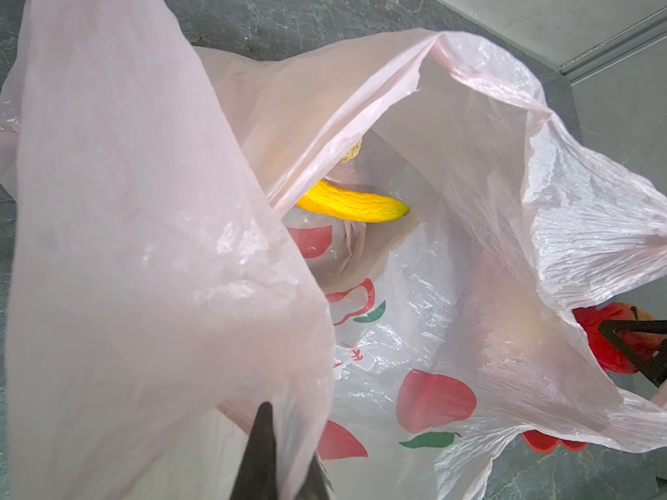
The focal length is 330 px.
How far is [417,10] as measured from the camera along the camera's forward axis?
1.673 ft

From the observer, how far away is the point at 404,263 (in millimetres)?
299

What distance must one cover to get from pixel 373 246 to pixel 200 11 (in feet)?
0.910

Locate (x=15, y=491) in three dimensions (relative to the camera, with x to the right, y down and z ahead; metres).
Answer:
(-0.187, 0.134, 0.173)

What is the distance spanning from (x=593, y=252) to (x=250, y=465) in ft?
0.667

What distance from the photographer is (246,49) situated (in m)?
0.327

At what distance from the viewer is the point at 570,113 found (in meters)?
0.745

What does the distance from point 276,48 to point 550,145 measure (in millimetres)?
294

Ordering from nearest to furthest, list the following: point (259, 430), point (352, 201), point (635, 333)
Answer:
point (259, 430), point (352, 201), point (635, 333)

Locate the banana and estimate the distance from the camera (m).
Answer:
(355, 204), 0.321 m

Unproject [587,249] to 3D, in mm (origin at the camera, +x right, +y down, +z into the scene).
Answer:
(130, -1, 199)

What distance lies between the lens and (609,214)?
184 mm

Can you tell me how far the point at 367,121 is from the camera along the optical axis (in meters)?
0.109

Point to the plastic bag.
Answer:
(140, 210)

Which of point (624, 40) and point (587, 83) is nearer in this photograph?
point (624, 40)

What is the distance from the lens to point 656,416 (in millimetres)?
212

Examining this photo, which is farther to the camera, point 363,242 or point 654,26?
point 654,26

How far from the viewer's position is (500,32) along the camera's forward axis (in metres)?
0.670

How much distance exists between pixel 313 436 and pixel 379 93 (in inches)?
3.68
